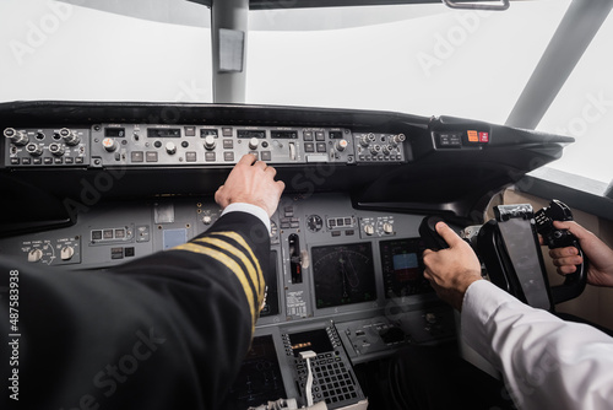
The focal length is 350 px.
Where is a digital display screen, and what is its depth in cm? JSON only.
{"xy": [343, 274], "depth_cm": 93.5}
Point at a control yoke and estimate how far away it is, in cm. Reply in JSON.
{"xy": [521, 252], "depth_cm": 69.5}
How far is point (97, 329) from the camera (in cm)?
27.6
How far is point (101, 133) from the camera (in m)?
0.669
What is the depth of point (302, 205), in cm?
94.8
